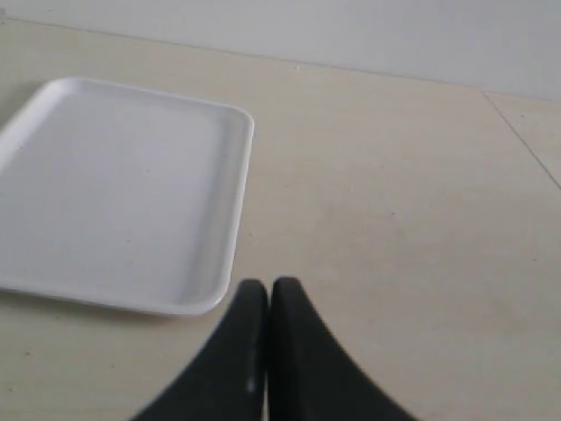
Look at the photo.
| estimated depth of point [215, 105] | 53.2cm |
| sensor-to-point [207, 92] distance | 56.5cm |
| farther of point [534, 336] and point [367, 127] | point [367, 127] |
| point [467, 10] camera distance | 63.3cm |
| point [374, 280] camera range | 39.5cm |
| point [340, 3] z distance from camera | 62.2cm |
